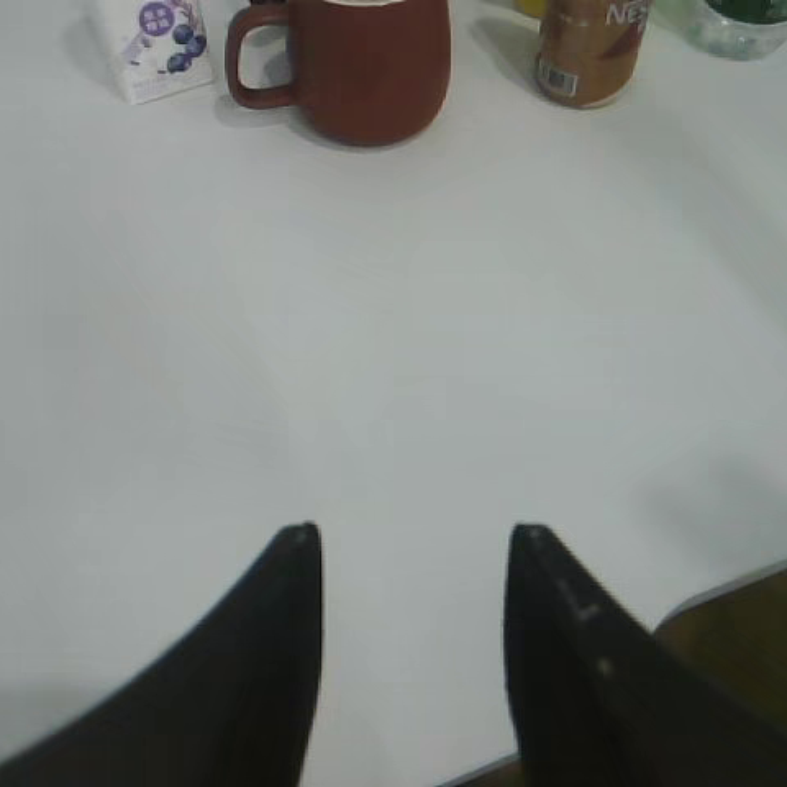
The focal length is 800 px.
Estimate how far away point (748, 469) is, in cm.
32.2
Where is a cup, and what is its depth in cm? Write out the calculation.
Pixel: (369, 58)
Edge pixels: (227, 72), (450, 72)
Size in pixels = 450 - 227 = 223 px
True size ≈ 11.8 cm
Depth = focal length × true size / size in pixels = 800 × 11.8 / 223 = 42.3 cm
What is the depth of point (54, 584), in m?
0.295
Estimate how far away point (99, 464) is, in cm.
32.5
